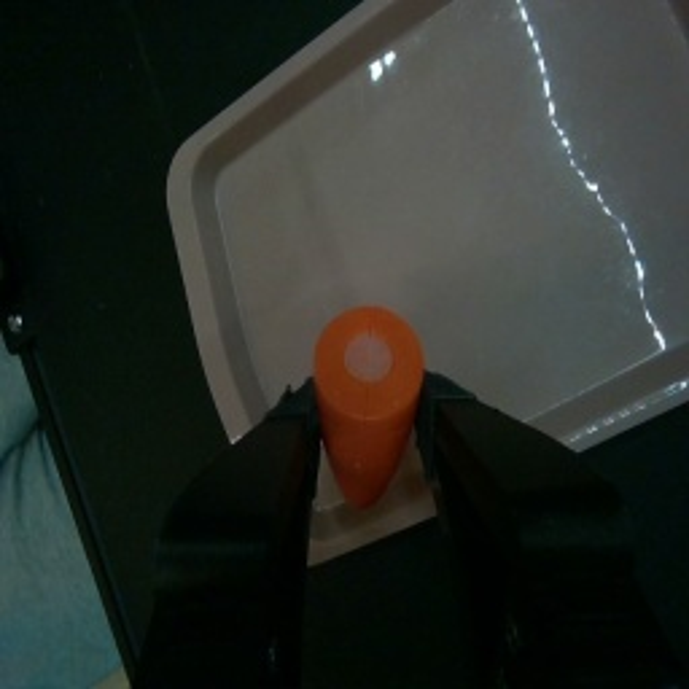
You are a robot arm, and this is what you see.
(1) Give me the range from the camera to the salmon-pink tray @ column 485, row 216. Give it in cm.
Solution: It's roughly 15.9 cm from the lens.
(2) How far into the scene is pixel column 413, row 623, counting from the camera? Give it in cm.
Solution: Pixel column 413, row 623 sits about 16.6 cm away.
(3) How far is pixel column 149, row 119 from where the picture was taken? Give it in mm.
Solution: I'd estimate 193 mm.
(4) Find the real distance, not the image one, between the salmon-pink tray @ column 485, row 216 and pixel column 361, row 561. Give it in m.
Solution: Close to 0.112 m.
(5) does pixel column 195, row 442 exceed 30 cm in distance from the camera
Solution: no
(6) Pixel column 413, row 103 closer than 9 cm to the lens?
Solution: no
